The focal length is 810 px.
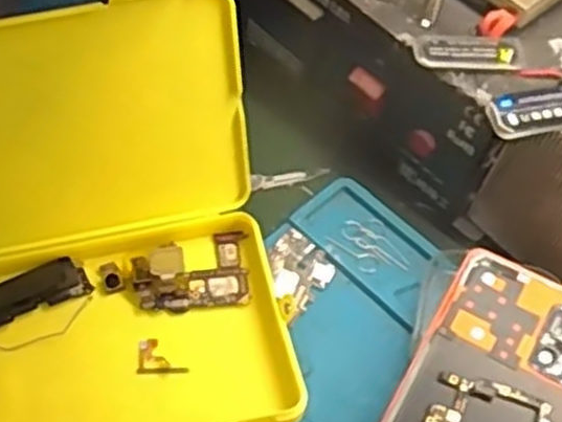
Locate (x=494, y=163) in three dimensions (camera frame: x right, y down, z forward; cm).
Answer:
(9.3, -2.0, 37.0)

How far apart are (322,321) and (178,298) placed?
0.221 ft

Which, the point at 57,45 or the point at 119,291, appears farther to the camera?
the point at 119,291

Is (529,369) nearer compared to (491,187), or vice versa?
(529,369)

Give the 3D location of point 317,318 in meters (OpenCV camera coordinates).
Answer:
(0.017, 0.050, 0.374)

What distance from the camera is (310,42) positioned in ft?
1.293

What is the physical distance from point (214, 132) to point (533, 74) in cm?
13.6

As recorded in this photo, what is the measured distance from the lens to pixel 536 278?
360mm

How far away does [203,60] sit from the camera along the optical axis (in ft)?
1.135

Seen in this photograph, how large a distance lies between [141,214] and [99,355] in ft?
0.240

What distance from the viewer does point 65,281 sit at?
37.0 centimetres

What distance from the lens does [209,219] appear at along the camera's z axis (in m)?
0.387

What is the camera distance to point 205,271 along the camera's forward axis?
0.377 meters

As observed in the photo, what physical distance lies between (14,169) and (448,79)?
19.3cm

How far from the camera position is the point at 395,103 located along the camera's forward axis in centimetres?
38.0

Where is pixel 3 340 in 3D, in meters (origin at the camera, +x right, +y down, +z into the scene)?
(-0.126, 0.059, 0.355)

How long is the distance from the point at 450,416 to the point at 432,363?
0.023 metres

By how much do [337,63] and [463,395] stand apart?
162 millimetres

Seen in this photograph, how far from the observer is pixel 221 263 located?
1.252 ft

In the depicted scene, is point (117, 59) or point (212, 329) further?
point (212, 329)

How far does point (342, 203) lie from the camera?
40.9 cm
